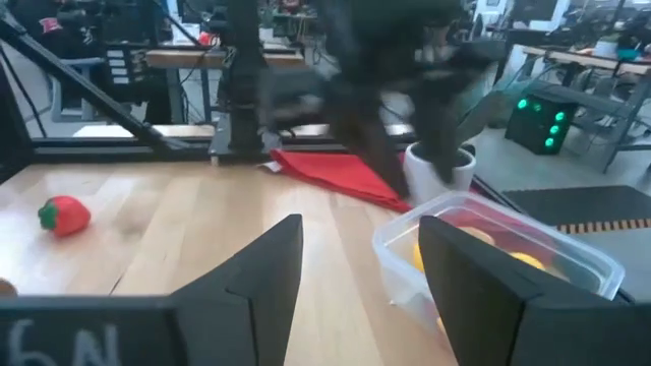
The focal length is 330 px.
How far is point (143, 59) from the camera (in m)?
1.687
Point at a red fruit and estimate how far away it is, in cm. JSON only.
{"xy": [64, 214], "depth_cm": 37.0}
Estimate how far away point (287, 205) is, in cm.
47.2
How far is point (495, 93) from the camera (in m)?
0.375
